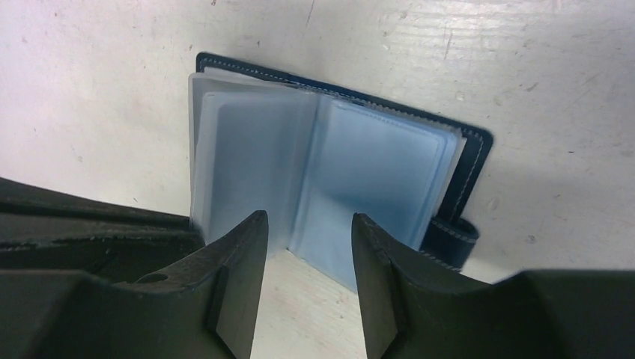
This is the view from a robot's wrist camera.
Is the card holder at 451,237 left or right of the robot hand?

right

